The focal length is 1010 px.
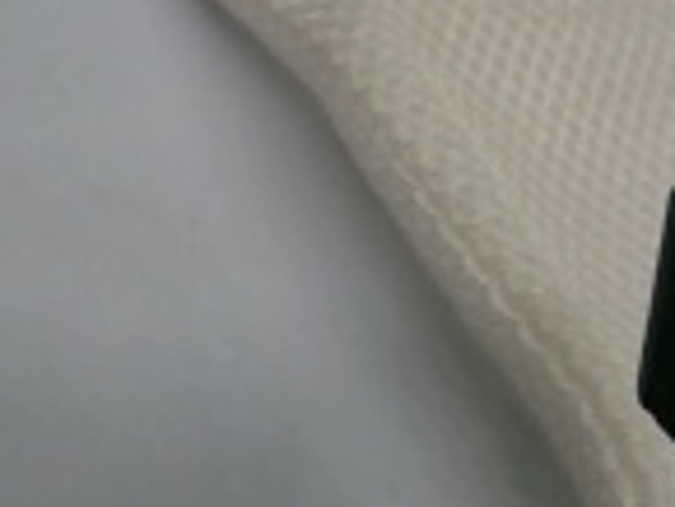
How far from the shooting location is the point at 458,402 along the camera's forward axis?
16.2 cm

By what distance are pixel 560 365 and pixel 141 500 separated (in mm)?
61

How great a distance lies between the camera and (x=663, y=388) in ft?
0.34

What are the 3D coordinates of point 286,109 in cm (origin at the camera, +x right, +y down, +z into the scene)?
(-1.0, -2.7, 18.9)

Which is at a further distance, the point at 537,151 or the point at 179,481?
the point at 537,151

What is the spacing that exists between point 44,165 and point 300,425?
63mm

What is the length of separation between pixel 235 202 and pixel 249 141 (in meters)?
0.01

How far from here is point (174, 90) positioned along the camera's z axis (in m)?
0.19

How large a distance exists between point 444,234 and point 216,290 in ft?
0.12

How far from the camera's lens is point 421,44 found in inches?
7.40

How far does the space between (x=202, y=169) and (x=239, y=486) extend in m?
0.06

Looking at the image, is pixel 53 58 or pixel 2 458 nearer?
pixel 2 458

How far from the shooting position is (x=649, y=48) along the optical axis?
0.21 meters

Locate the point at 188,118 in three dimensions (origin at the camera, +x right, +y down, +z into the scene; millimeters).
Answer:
(-28, -25, 183)

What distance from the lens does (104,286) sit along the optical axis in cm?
16.0

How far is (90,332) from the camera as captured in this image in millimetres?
155

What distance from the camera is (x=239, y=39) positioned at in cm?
19.8

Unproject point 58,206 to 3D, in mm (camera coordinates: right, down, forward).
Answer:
(-48, -8, 167)

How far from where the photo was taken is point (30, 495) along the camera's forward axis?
0.14 m

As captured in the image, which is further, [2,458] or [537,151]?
[537,151]
